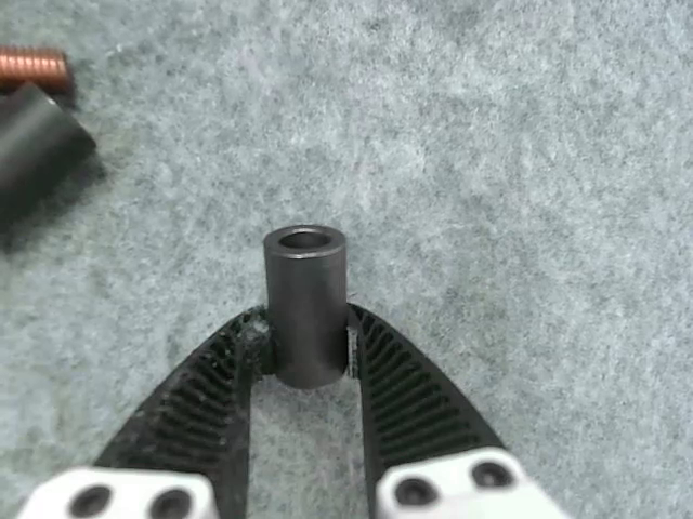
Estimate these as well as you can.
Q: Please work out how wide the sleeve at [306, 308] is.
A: 1.8cm
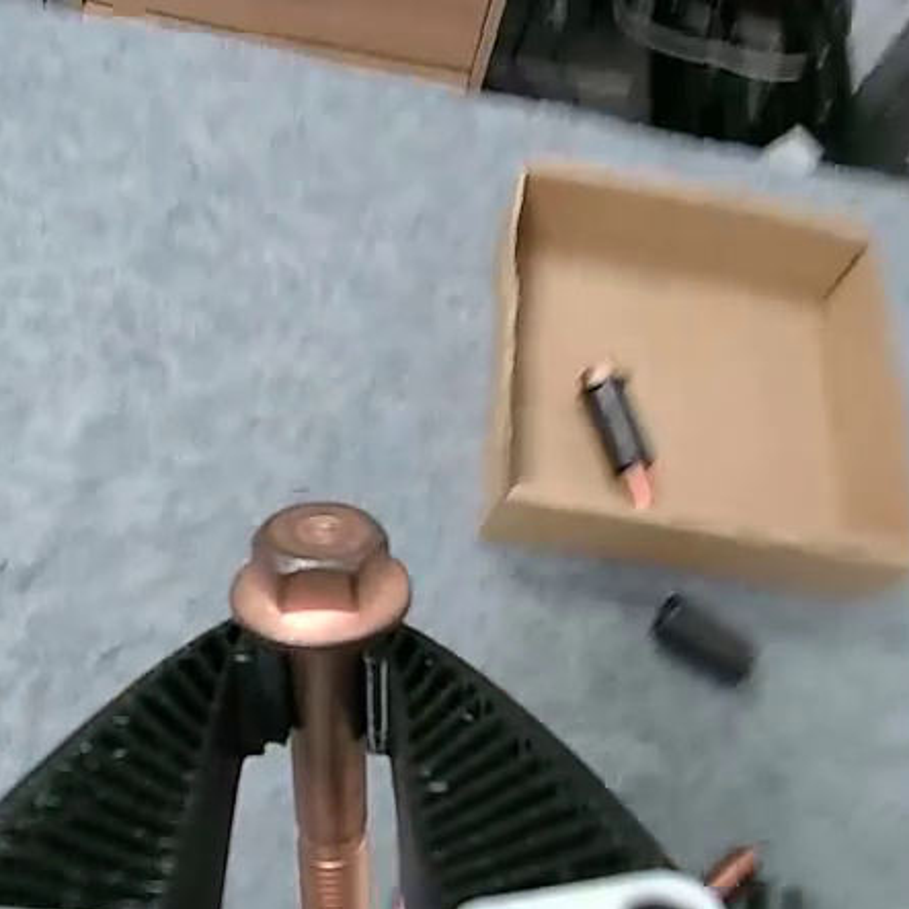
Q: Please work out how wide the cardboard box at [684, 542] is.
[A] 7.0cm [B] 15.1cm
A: [B]
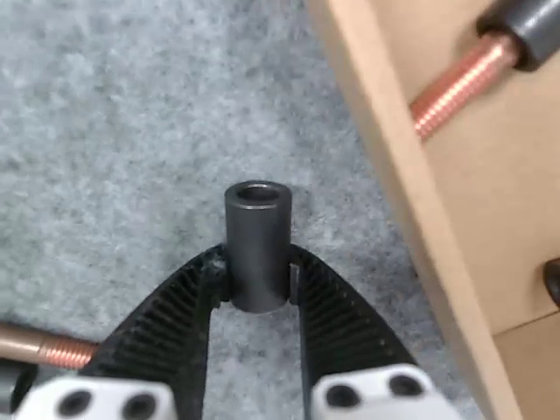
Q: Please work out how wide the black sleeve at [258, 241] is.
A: 1.9cm
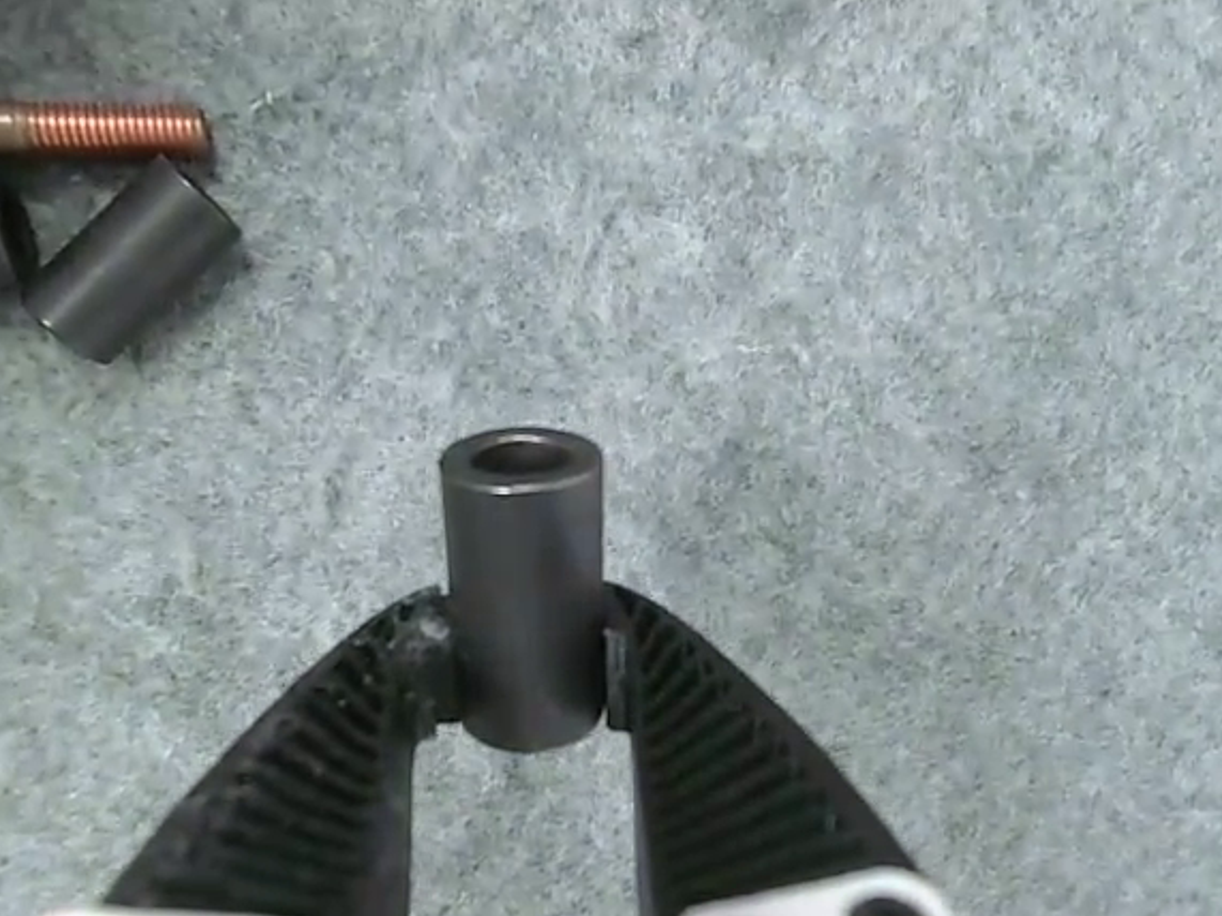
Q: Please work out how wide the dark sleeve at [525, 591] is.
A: 1.9cm
